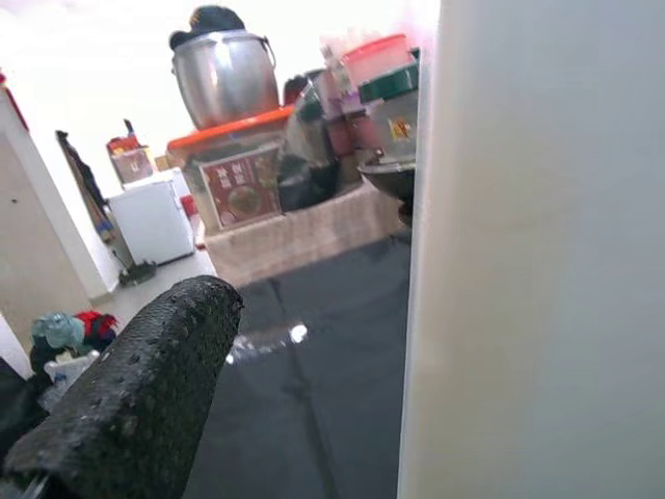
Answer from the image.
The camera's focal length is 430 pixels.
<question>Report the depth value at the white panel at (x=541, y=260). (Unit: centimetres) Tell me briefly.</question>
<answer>The depth of the white panel at (x=541, y=260) is 6.6cm.</answer>
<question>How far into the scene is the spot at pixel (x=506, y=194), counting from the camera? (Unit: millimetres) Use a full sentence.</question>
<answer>In this image, the depth of the spot at pixel (x=506, y=194) is roughly 70mm.</answer>
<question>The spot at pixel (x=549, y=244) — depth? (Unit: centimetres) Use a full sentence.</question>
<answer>Relative to the camera, the spot at pixel (x=549, y=244) sits at a depth of 6.6cm.</answer>
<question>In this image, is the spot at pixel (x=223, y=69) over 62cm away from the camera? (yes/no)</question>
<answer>Yes</answer>
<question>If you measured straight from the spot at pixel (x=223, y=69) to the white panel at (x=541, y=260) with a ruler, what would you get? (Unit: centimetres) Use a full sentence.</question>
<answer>The vector from the spot at pixel (x=223, y=69) to the white panel at (x=541, y=260) has a length of 122.8cm.</answer>
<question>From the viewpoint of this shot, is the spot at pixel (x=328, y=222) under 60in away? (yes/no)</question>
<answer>Yes</answer>
